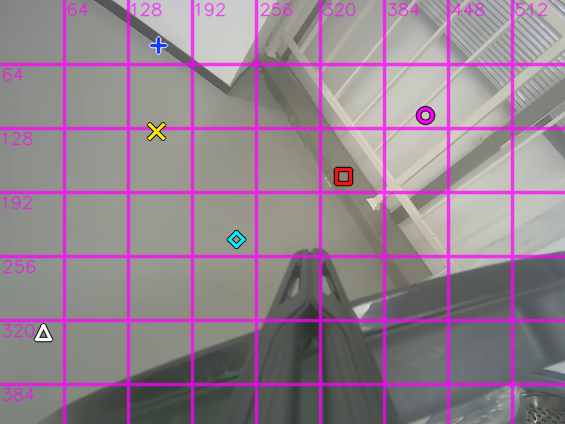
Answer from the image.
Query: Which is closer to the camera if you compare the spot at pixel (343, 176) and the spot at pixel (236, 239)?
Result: The spot at pixel (236, 239).
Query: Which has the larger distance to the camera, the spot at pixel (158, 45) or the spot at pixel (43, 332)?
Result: The spot at pixel (158, 45).
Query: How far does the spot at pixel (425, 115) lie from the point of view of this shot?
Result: 97.4 centimetres.
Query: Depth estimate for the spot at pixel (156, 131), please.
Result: 89.0 centimetres.
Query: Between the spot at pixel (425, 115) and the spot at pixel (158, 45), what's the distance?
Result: 105.2 centimetres.
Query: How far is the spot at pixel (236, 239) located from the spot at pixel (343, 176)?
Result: 52.0 centimetres.
